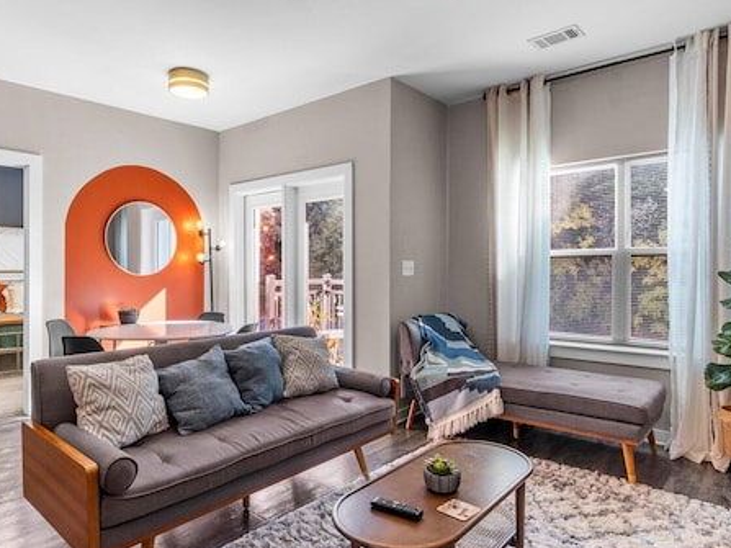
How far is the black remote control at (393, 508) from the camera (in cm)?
171.6
